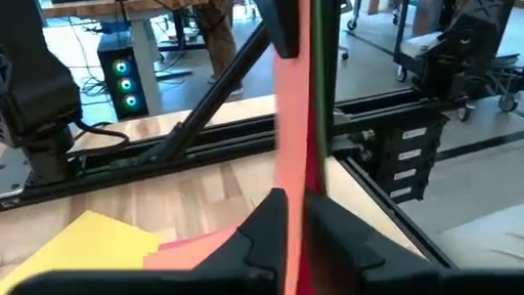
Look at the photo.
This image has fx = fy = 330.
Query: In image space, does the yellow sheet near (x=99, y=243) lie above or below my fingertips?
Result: Below.
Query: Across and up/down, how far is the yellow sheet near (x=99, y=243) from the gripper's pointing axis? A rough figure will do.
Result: Left: 191 millimeters and down: 160 millimeters.
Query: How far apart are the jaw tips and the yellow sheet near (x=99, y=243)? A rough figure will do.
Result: About 319 millimeters.
